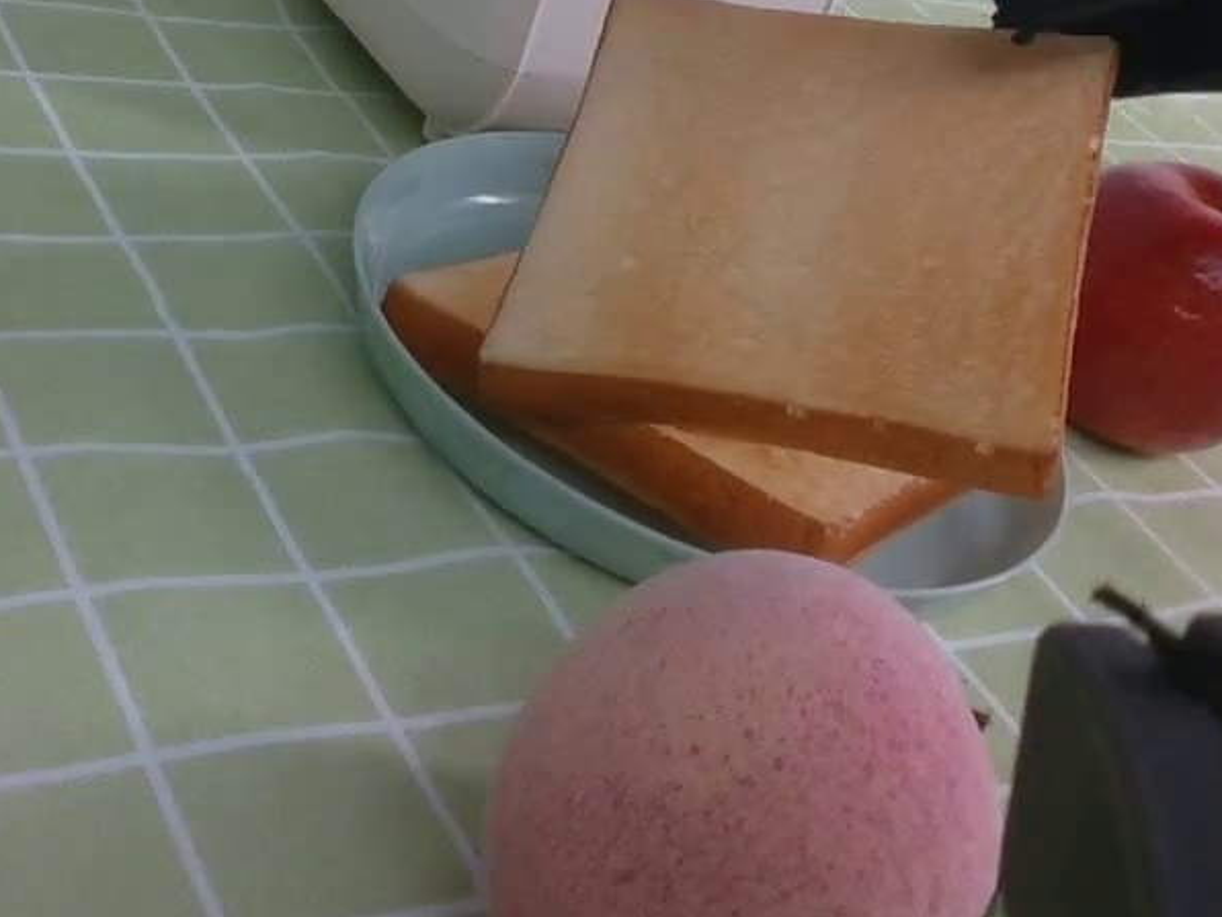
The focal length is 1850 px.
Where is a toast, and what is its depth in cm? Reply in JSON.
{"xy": [798, 269], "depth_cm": 38.5}
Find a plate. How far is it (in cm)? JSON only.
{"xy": [452, 197], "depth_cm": 49.6}
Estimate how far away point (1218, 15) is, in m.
0.407
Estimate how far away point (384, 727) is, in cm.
33.9
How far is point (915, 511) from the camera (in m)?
0.409
